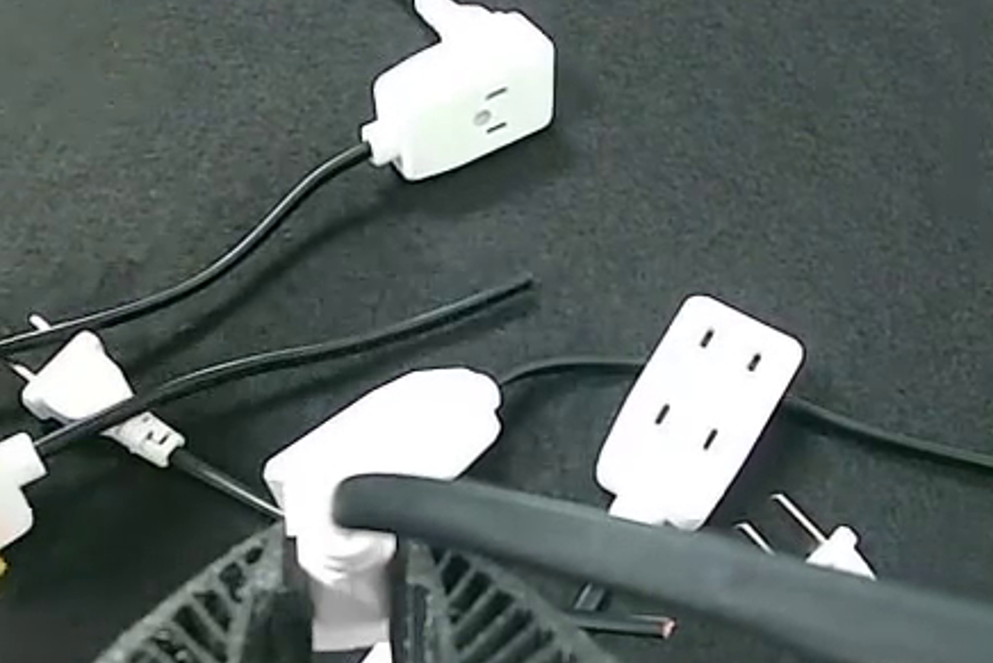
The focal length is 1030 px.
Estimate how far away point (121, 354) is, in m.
0.274
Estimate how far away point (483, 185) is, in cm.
29.4
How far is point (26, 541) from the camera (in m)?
0.249
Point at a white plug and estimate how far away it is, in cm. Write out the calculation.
Pixel: (474, 92)
Opposite edges: (385, 72), (550, 123)
Size in the image = √((550 - 385)² + (123 - 72)²) = 173 px
Actual size ≈ 5.1 cm
Depth = focal length · actual size / size in the image = 1030 · 5.1 / 173 = 30.4 cm
